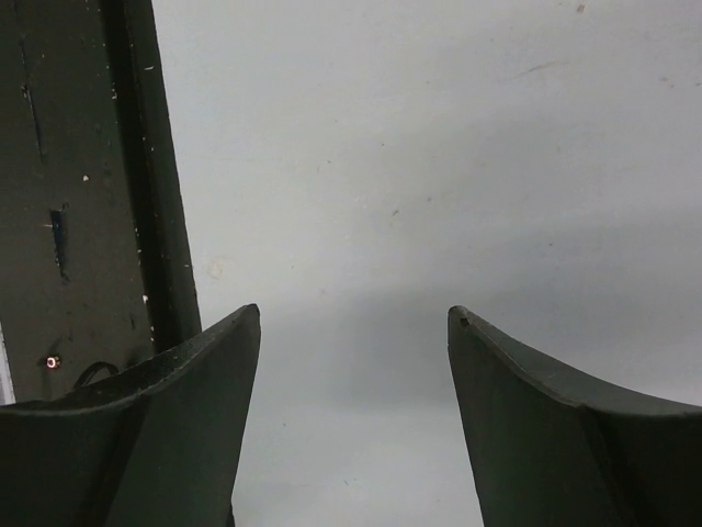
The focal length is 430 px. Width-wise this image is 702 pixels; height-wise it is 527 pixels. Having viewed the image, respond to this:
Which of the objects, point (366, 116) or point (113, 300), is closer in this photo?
point (366, 116)

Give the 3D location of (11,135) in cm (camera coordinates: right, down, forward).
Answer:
(-23.6, -8.9, 29.0)

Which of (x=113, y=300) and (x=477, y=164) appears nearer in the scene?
(x=477, y=164)

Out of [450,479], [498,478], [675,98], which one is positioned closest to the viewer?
[498,478]

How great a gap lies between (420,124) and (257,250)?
124mm

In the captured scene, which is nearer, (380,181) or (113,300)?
(380,181)

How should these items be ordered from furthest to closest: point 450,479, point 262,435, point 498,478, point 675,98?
point 262,435 → point 450,479 → point 675,98 → point 498,478

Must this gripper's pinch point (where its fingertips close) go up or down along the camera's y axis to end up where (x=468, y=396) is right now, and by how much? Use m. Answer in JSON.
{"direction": "down", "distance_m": 0.020}

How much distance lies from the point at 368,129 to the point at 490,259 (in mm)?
104

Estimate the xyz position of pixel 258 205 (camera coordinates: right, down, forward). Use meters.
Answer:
(-0.061, -0.038, 0.267)

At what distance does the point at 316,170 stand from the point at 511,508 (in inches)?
8.20

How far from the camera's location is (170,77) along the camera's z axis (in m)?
0.272

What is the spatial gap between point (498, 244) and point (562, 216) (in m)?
0.037

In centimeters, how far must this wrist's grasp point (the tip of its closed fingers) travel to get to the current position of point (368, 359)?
11.8

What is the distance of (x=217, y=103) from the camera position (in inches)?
10.53

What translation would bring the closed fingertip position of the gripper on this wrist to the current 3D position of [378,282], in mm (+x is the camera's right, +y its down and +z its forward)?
(15, -7, 106)

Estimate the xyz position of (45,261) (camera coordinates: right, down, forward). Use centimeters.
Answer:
(-21.4, -0.3, 29.2)

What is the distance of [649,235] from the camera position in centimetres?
22.7

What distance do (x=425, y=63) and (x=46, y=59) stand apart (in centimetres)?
24.9

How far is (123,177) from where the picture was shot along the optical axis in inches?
11.06

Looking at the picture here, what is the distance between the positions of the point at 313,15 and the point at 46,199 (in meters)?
0.215

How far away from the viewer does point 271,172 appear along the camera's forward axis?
264mm

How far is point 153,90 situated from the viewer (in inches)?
10.98

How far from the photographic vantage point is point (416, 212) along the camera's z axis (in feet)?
0.816

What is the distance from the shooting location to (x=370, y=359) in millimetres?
260

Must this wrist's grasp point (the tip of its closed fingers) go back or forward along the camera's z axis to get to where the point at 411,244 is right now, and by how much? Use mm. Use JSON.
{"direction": "forward", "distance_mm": 101}

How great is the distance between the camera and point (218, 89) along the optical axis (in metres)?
0.267
